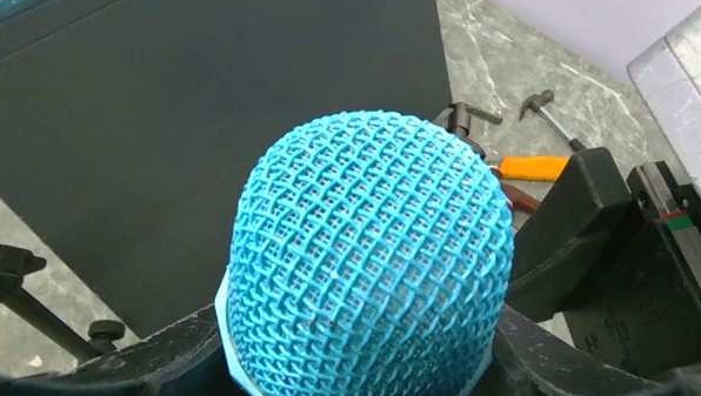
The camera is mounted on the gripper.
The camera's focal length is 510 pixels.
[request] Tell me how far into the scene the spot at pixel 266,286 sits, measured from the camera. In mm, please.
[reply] 81 mm
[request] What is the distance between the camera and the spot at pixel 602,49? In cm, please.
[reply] 77.3 cm
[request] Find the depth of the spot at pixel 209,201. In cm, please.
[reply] 42.5 cm
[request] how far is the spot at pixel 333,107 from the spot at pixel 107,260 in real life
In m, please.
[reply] 0.238 m
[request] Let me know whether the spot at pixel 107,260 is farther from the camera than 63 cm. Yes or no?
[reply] no
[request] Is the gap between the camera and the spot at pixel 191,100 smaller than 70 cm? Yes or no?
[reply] yes
